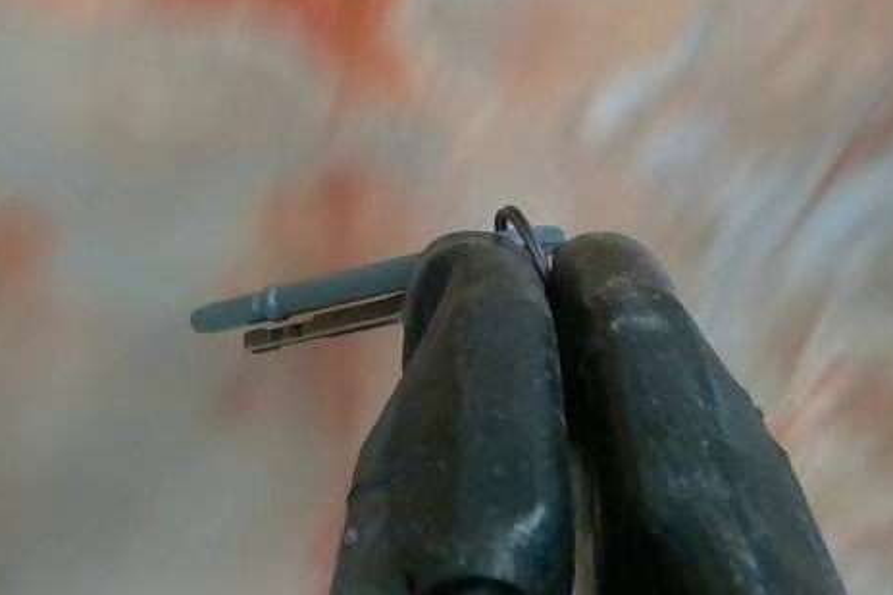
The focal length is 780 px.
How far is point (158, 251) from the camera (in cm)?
13.7
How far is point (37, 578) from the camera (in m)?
0.165
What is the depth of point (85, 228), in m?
0.131
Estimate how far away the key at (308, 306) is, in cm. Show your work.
Physical size ≈ 1.1 cm
Opposite edges: (303, 282), (316, 337)
Apparent size = sqrt((316 - 303)^2 + (337 - 282)^2) = 57 px
Distance from the camera = focal length * physical size / apparent size = 780 * 1.1 / 57 = 15.1 cm
